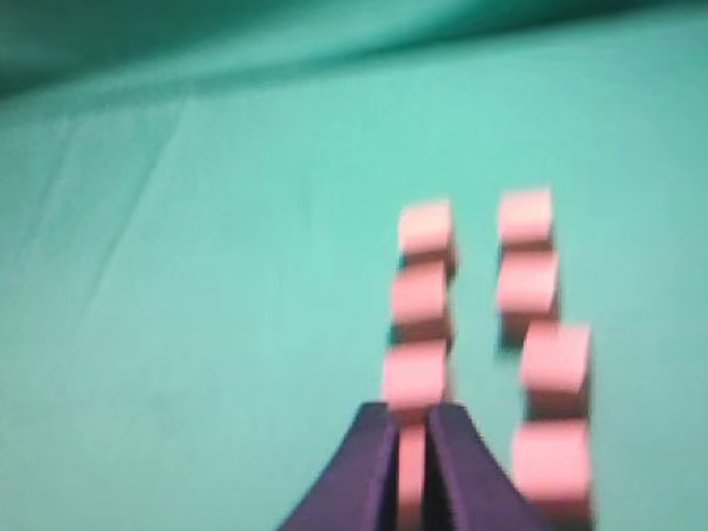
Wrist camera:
Q1. For pixel (x=33, y=90) and pixel (x=658, y=389), which is farther from the camera?
A1. Pixel (x=33, y=90).

Q2. Which of pixel (x=150, y=523) and pixel (x=167, y=55) is at the front, depth-wise?
A2. Pixel (x=150, y=523).

Q3. Say whether pixel (x=366, y=199) sits closer to the lens than pixel (x=193, y=10) does.
A3. Yes.

Q4. What's the distance from my viewpoint to pixel (x=248, y=32), in millimetres?
A4. 722 mm.

Q5. what's the real distance pixel (x=33, y=90) to pixel (x=248, y=32)
In millimetres, please.
A5. 239 mm.

